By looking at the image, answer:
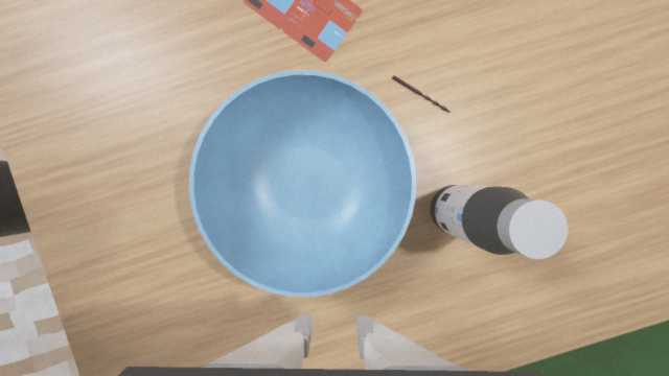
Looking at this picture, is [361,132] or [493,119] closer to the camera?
[361,132]

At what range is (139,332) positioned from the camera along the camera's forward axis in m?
0.299

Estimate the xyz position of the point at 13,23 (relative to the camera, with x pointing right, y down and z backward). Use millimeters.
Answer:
(-266, -136, -292)

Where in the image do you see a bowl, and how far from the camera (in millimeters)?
(302, 183), 294 millimeters

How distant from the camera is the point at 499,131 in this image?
0.980 feet

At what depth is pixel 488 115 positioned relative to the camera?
29.8 cm

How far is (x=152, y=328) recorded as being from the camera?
29.9cm

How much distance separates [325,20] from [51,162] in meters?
0.258

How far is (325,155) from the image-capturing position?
294mm

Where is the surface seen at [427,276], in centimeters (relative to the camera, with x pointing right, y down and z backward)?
(7.9, 7.5, -30.1)

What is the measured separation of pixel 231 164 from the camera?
0.902 feet

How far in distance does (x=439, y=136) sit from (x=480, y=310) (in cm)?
15.4

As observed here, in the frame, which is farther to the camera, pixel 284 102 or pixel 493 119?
pixel 493 119

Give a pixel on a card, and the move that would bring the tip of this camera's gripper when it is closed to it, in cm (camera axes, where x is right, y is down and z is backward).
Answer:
[310, 21], offset (-2.0, -20.4, -12.5)

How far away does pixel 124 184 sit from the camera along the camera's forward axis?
0.972 ft

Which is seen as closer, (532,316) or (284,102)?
(284,102)

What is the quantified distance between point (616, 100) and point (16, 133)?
0.506m

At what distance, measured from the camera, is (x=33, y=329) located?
109.2 cm

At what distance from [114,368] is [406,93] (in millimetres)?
340

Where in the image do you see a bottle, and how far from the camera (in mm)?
(500, 219), 189 mm
